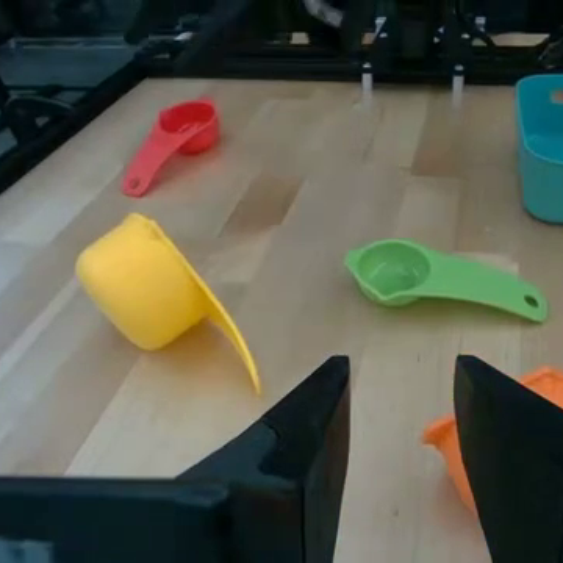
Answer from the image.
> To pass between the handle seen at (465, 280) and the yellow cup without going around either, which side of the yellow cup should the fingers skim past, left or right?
right
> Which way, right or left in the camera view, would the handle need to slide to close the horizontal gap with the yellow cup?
left
